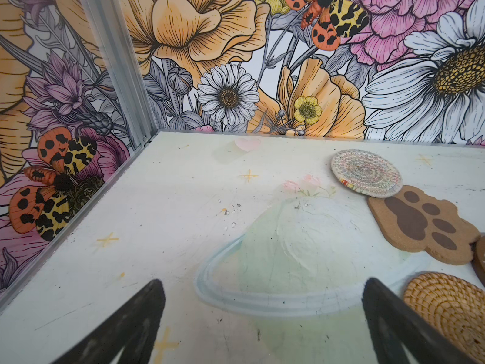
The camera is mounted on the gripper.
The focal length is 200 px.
Distance from the claw tips to the rattan coaster at x=472, y=318 is estimated at 22cm.
